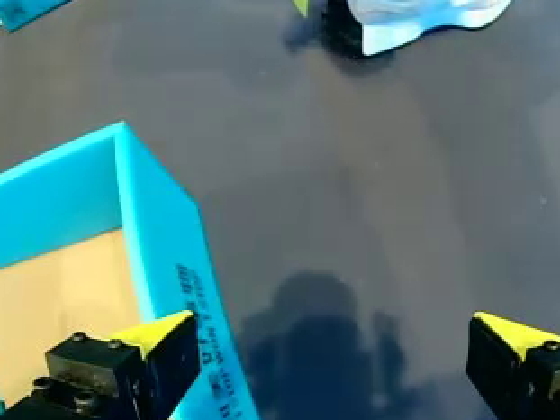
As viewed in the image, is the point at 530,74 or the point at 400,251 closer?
the point at 400,251

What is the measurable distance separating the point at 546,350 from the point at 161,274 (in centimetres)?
18.9

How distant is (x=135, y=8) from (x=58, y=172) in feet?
1.115

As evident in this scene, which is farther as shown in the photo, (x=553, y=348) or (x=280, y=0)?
(x=280, y=0)

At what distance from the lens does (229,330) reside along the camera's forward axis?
305 mm

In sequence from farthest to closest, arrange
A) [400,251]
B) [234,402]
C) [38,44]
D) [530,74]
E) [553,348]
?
1. [38,44]
2. [530,74]
3. [400,251]
4. [234,402]
5. [553,348]

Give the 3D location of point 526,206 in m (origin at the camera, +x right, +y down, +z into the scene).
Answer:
(0.235, 0.001, 0.311)

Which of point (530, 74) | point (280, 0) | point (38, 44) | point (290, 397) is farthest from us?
point (38, 44)

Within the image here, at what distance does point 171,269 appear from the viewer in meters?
0.229

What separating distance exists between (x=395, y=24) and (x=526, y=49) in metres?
0.184

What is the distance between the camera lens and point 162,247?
226 millimetres

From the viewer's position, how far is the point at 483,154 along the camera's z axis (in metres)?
0.332

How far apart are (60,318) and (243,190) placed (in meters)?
0.227

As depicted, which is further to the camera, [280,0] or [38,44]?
[38,44]

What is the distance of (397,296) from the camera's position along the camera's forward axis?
30.3 centimetres

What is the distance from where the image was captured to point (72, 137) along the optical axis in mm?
391

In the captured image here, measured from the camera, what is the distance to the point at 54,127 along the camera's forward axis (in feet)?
1.314

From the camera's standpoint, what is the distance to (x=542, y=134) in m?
0.331

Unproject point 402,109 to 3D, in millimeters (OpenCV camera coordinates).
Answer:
(121, -100, 357)

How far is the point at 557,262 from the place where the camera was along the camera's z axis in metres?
0.290

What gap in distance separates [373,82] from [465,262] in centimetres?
20.3

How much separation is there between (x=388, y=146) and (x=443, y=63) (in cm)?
12.9

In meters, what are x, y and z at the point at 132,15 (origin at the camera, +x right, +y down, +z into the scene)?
(-0.212, -0.257, 0.447)
